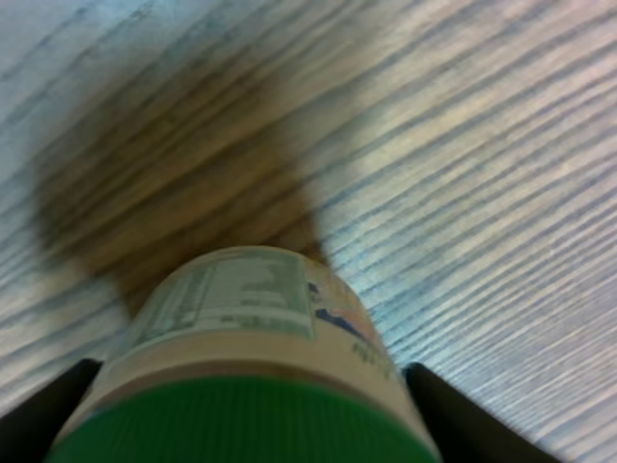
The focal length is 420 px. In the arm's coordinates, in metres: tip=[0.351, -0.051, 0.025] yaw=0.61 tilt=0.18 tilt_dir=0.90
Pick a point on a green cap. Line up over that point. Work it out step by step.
Green cap: at (232, 418)
Spot straight below the gripper: (236, 305)
Offset right in the image ≈ -0.009 m
Offset up in the image ≈ 0.022 m, after correcting for the viewing angle (in raw pixels, the point is below the landing spot)
Image right, in the arm's axes = (cos(yaw), sin(yaw)) = (cos(0.61), sin(0.61)) = (0.820, 0.573)
Image up, in the arm's axes = (-sin(yaw), cos(yaw)) = (-0.573, 0.820)
Move = offset right × image right + offset up × image up = -0.009 × (0.820, 0.573) + 0.022 × (-0.573, 0.820) = (-0.020, 0.013) m
Goal = tip + move = (0.351, -0.051) + (-0.020, 0.013) = (0.331, -0.038) m
Length of the move = √((-0.020)² + 0.013²) = 0.024 m
Lined up before the move (within 0.02 m)? 0.024 ≥ 0.02, so no
